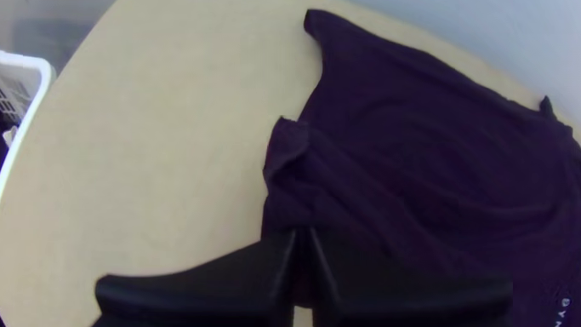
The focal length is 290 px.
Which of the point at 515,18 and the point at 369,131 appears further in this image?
the point at 515,18

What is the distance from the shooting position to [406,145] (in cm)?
28.2

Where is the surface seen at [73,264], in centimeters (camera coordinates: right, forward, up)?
(-18.6, 19.0, -8.6)

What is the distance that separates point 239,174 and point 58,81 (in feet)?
0.812

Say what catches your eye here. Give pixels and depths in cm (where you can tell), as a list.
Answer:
- white basket (16, 137)
- shirt (442, 146): 29.0 cm

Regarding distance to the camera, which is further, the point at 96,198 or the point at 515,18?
the point at 515,18

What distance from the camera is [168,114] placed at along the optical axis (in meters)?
0.259

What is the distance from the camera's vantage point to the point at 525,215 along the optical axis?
0.269 m

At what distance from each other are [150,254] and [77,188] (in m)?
0.095

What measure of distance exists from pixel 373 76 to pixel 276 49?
11.2 cm

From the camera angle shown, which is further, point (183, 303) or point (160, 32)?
point (160, 32)

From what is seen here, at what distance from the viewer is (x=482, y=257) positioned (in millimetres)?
249

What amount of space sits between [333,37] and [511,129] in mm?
290

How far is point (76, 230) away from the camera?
0.659 feet

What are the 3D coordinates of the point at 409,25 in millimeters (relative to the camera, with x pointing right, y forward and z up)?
(181, 388, 211)

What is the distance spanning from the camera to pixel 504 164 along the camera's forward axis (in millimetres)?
307

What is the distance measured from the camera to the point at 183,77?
10.94 inches

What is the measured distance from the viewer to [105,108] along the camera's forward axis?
0.818 ft
